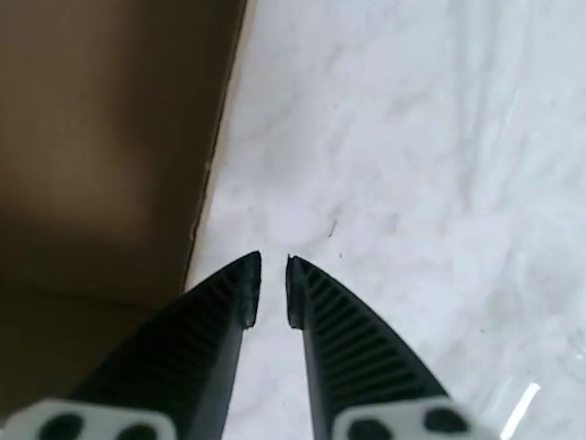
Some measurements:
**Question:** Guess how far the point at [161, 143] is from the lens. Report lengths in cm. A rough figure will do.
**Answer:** 15 centimetres

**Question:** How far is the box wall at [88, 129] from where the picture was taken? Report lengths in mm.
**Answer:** 147 millimetres

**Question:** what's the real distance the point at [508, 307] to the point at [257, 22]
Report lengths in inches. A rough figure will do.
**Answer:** 5 inches

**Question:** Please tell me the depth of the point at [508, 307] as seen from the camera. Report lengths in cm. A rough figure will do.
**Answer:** 17 centimetres

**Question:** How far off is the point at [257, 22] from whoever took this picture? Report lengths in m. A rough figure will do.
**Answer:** 0.14 metres

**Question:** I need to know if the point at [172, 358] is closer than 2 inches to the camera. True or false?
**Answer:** false

